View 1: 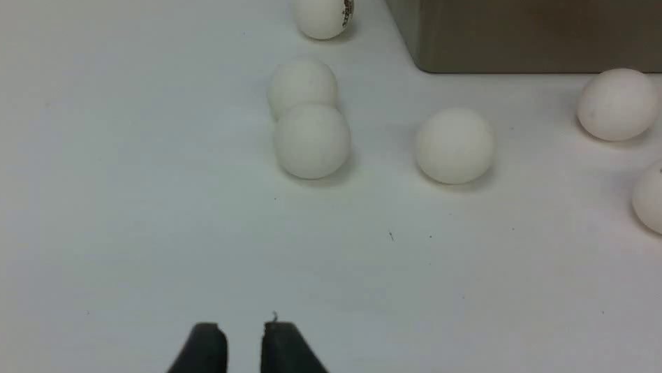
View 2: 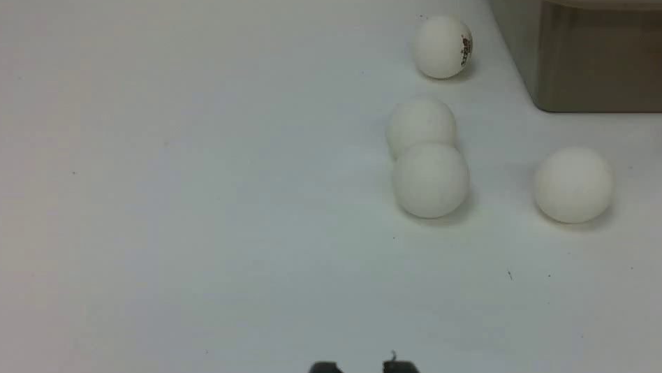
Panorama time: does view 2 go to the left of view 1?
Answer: yes
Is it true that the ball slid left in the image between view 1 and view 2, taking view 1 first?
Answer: no
